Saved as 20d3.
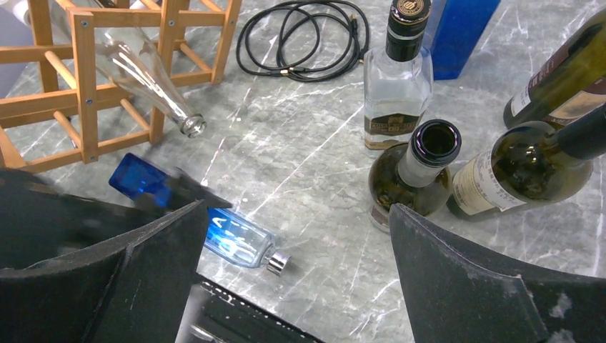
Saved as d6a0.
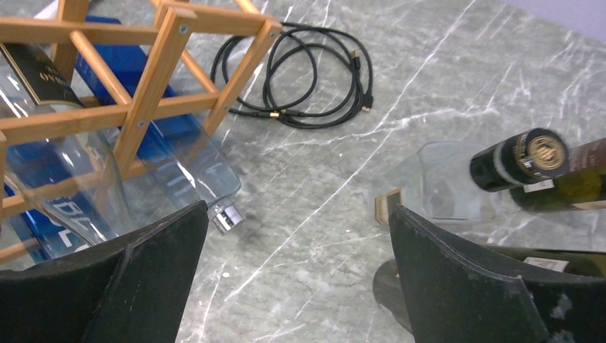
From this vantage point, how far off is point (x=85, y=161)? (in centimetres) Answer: Its depth is about 27.3 centimetres.
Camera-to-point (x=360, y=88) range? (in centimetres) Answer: Around 45.8 centimetres.
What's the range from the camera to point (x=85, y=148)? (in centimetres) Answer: It's about 27.3 centimetres away.
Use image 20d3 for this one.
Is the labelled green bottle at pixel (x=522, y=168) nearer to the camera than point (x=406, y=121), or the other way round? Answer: The nearer one is the labelled green bottle at pixel (x=522, y=168).
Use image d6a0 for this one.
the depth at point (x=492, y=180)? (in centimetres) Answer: About 19.2 centimetres from the camera.
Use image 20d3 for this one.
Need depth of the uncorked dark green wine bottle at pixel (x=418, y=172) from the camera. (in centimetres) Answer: 20.8 centimetres, roughly.
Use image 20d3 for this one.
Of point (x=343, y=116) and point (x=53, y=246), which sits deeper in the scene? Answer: It would be point (x=343, y=116).
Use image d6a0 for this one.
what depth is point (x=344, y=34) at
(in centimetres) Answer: Depth: 47.7 centimetres.
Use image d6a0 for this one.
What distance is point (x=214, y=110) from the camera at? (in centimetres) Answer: It's roughly 36.2 centimetres from the lens.
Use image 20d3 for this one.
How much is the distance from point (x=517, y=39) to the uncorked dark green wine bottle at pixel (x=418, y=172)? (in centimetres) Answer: ~44.3 centimetres
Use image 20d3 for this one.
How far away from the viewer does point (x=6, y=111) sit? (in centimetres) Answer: It's about 35.0 centimetres away.
